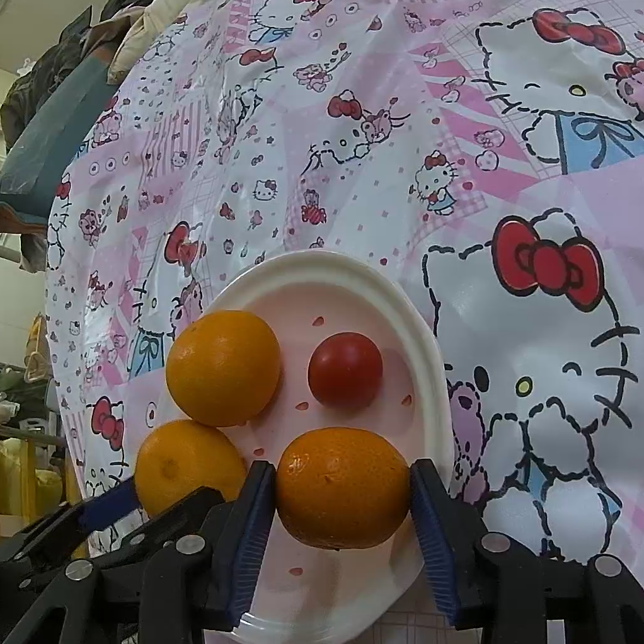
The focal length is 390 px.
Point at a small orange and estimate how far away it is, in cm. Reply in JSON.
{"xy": [186, 455], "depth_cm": 17.7}
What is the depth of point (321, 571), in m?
0.165
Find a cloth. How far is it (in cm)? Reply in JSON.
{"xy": [599, 165], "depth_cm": 11.5}
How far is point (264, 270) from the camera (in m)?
0.205
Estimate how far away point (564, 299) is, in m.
0.119
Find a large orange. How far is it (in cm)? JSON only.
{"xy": [224, 364], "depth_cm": 18.0}
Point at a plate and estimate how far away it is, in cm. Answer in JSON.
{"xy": [316, 597], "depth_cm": 15.5}
